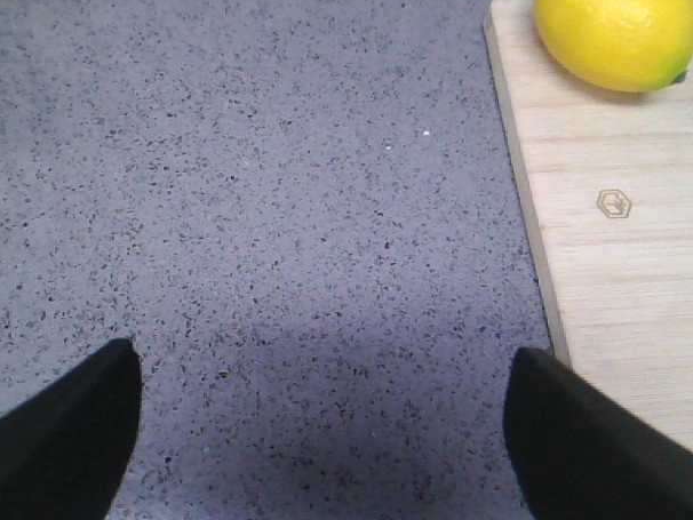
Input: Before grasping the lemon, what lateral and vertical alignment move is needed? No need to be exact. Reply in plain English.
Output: The horizontal and vertical correction to target the lemon is 14 cm to the right and 6 cm up.
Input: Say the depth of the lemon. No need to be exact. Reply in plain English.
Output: Seen from the camera, the lemon lies at a depth of 27 cm.
